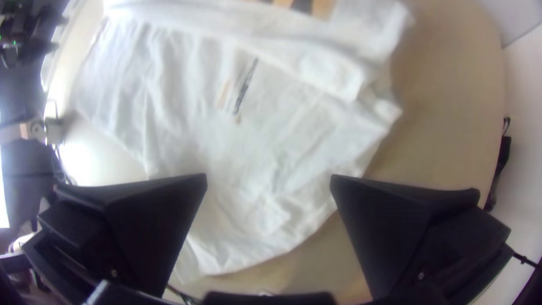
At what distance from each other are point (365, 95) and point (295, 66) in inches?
3.26

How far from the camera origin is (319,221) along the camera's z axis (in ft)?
0.748

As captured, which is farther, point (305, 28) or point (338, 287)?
point (338, 287)

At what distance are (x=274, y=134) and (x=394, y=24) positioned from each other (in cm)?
19.6

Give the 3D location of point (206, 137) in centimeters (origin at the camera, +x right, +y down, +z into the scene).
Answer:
(-8.1, -1.8, 24.3)

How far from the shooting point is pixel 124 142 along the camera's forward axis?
26.7 centimetres

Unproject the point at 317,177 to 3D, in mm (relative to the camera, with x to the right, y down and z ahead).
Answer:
(53, 30, 226)

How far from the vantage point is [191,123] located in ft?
0.804

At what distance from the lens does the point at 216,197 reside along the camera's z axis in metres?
0.245

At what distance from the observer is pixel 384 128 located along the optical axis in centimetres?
19.0

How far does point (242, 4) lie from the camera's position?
199mm

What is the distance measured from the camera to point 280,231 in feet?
0.773

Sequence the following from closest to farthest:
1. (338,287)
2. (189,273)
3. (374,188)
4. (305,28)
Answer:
(374,188)
(305,28)
(338,287)
(189,273)

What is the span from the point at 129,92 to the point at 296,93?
0.267m

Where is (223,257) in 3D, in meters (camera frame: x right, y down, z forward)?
(-0.066, 0.150, 0.250)

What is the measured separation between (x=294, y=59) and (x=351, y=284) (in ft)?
1.002

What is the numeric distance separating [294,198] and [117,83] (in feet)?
1.142

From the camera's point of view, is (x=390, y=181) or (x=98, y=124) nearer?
(x=390, y=181)

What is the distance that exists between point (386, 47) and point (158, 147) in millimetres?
320

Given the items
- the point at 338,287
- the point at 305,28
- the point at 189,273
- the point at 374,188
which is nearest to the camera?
the point at 374,188

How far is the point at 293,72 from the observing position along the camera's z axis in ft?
0.673

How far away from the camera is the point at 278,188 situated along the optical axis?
0.233m

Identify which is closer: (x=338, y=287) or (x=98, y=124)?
(x=338, y=287)
